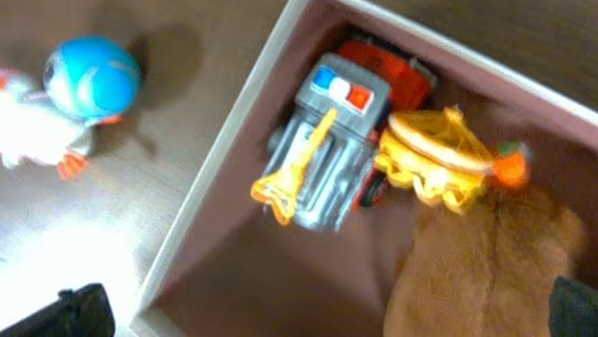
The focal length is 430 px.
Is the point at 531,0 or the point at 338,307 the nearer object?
the point at 531,0

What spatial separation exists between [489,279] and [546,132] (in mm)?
106

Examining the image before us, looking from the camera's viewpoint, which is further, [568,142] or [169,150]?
[169,150]

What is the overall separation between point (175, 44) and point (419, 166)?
22.3 cm

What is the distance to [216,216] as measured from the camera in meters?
0.24

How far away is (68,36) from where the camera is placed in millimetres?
372

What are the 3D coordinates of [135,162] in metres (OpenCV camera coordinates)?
(-0.127, -0.005, 0.341)

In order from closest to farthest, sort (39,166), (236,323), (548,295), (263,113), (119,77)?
(548,295), (263,113), (236,323), (119,77), (39,166)

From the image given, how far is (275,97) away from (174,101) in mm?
137

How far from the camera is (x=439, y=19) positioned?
24.9 cm

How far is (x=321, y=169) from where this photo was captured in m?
0.21

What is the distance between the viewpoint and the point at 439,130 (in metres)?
0.19

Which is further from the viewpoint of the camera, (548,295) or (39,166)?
(39,166)

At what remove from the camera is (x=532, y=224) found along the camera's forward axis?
0.17m

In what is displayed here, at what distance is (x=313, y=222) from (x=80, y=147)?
218 mm

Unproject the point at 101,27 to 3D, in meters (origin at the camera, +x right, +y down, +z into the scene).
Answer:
(-0.163, -0.117, 0.357)

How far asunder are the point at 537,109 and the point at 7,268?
17.46 inches

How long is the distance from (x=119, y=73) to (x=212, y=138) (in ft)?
0.26

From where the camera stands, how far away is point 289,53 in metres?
0.20

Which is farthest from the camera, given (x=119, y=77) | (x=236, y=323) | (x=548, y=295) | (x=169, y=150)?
(x=169, y=150)

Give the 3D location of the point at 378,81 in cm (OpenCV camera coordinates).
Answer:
(3.7, -4.1, 19.9)

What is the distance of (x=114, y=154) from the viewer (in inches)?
13.76

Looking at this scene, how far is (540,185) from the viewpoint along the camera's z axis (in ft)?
0.74
